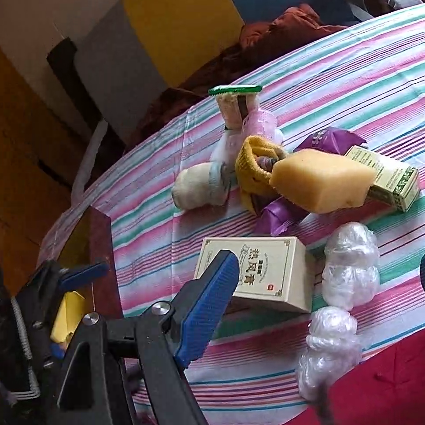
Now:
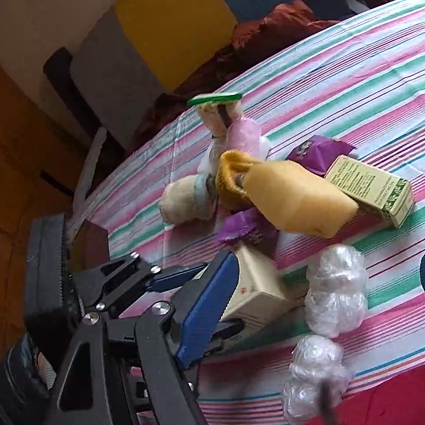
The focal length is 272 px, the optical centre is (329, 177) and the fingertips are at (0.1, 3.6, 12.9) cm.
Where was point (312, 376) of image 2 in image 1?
[330, 344]
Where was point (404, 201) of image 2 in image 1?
[412, 187]
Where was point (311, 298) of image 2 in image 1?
[329, 271]
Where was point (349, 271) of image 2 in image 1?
[365, 246]
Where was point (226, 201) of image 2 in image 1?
[246, 184]
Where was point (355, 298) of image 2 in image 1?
[369, 271]
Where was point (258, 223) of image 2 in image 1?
[280, 203]
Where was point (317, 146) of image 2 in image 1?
[333, 136]
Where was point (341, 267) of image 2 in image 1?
[357, 242]
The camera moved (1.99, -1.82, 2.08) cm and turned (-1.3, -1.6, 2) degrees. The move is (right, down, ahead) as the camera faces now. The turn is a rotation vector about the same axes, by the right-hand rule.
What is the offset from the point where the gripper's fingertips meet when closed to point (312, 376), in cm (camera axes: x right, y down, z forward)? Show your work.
Same point in image 1: (330, 344)
Lens distortion: too large to triangulate
Depth by eye ≈ 13.8 cm
Right of the camera ≈ -1.0 cm
Down from the camera ≈ 12.6 cm
From the fingertips = (right, down, depth) − fingertips = (-1.0, 12.6, 13.8) − (0.1, 3.6, 12.9) = (-1.1, 9.0, 0.9) cm
If I closed now, would that point be between the fingertips? no
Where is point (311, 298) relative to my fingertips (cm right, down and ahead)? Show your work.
Same point in image 1: (329, 271)
Lens distortion: too large to triangulate
Depth by eye ≈ 17.3 cm
Right of the camera ≈ -1.2 cm
Down from the camera ≈ 8.3 cm
From the fingertips = (right, down, depth) − fingertips = (-1.2, 8.3, 17.3) − (0.1, 3.6, 12.9) = (-1.3, 4.7, 4.4) cm
If I closed now, would that point be between the fingertips? no
